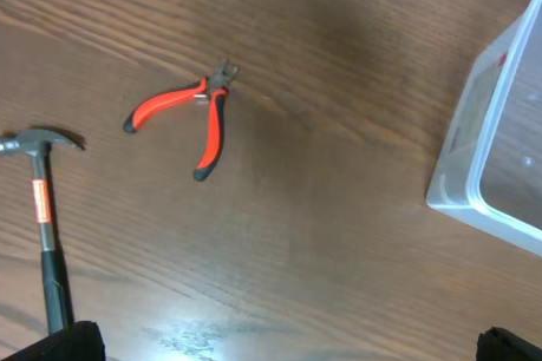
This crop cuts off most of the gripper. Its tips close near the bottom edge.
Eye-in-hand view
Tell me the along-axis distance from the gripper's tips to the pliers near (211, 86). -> approx. 28.5 cm
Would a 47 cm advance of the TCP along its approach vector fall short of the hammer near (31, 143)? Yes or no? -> no
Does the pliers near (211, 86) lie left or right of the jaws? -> left
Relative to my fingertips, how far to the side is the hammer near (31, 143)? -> left by 21.6 cm
